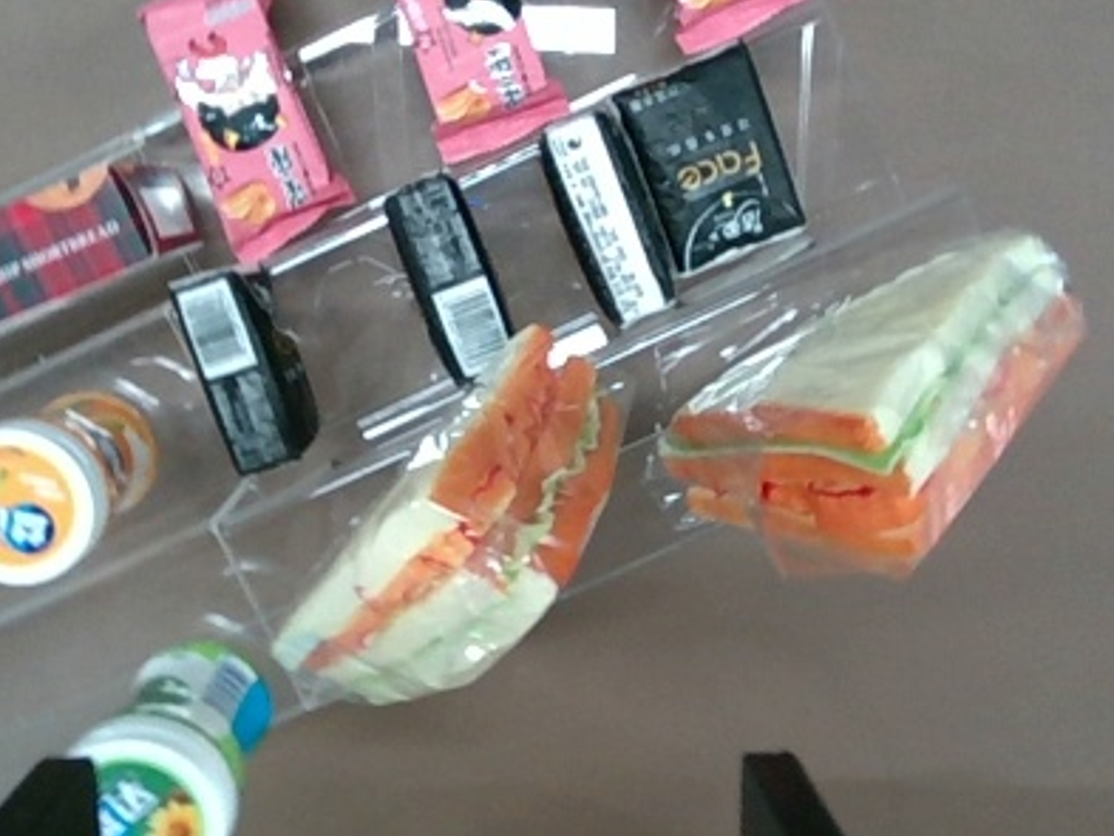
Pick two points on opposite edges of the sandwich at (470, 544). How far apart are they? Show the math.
Real span ≈ 13.4 cm
Edge pixels: (349, 692), (600, 389)
Span in pixels = √((600 − 349)² + (692 − 389)²) = 393 px
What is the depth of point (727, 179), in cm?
40.2
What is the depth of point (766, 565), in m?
0.553
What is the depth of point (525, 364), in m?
0.355
